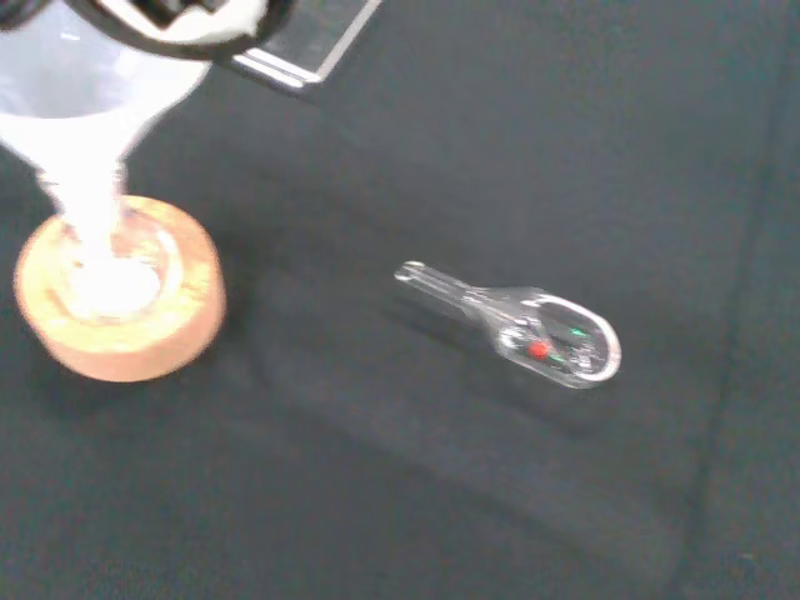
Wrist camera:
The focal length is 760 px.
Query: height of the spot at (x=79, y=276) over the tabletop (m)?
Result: Its height is 0.032 metres.
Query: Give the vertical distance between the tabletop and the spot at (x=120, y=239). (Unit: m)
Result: Its height is 0.056 metres.
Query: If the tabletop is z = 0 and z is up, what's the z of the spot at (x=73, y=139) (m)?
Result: Its height is 0.137 metres.
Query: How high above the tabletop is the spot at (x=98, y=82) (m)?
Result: Its height is 0.114 metres.
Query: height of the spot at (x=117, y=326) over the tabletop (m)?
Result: It's 0.026 metres up.
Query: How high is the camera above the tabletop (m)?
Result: It's 0.319 metres up.
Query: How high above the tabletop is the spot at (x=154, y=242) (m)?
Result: Its height is 0.040 metres.
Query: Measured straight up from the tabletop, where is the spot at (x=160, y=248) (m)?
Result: Its height is 0.036 metres.
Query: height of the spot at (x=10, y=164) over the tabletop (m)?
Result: It's 0.000 metres up.
